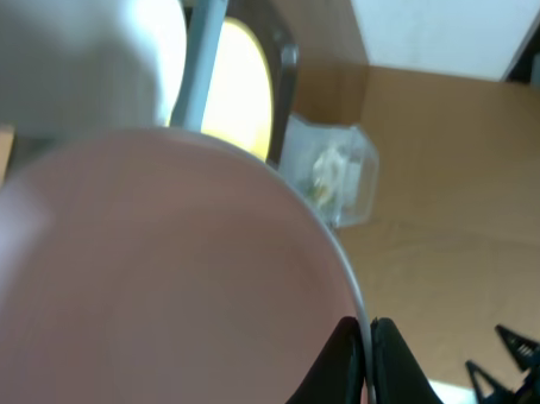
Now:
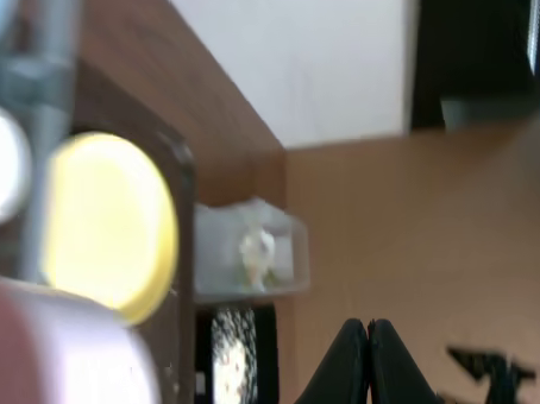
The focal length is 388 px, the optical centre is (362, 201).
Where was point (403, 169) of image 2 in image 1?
[489, 119]
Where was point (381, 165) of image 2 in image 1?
[466, 109]
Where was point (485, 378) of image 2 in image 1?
[529, 367]
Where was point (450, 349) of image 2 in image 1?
[499, 328]
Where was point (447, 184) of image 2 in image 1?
[531, 149]
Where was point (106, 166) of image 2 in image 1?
[223, 59]
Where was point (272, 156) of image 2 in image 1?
[358, 68]
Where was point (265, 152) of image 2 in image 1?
[353, 63]
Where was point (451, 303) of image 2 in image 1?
[494, 268]
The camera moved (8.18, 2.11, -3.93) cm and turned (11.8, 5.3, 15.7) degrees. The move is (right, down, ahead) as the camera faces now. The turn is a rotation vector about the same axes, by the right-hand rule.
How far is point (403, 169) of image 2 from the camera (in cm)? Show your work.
Match in image 1: (489, 119)
Lens distortion: small
With the camera's turn undone = (489, 119) rotated by (-11.8, -5.3, -15.7) degrees = (433, 175)
Shift in x = 433 - 403 = 30 px
Pixels from centre = 433 - 362 = 71 px
Depth = (focal length * move right - pixels from centre * move ahead) / shift = (388 * 8.18 - 71 * (-3.93)) / 30 = (3173.84 - (-279.03)) / 30 = 3452.87 / 30 = 115.1 cm
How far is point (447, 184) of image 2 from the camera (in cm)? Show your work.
Match in image 1: (531, 149)
Lens distortion: small
With the camera's turn undone = (531, 149) rotated by (-11.8, -5.3, -15.7) degrees = (479, 192)
Shift in x = 479 - 447 = 32 px
Pixels from centre = 479 - 362 = 117 px
Depth = (focal length * move right - pixels from centre * move ahead) / shift = (388 * 8.18 - 117 * (-3.93)) / 32 = (3173.84 - (-459.81)) / 32 = 3633.65 / 32 = 113.6 cm
